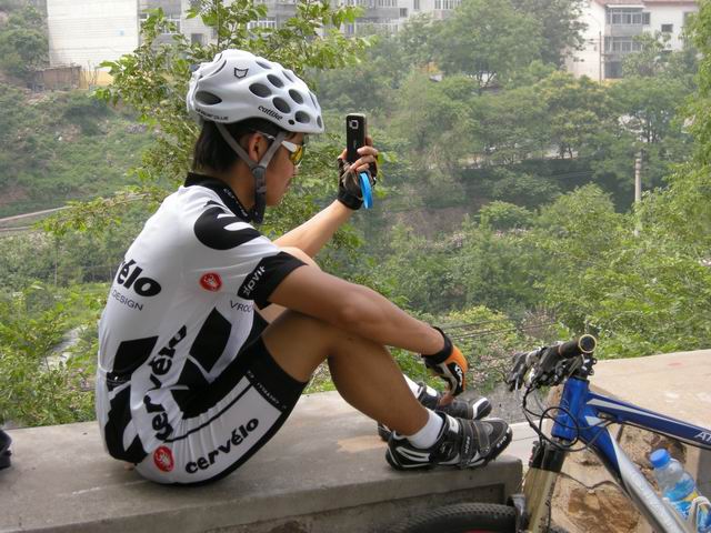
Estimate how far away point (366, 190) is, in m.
2.690
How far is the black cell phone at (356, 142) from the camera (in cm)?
271.0
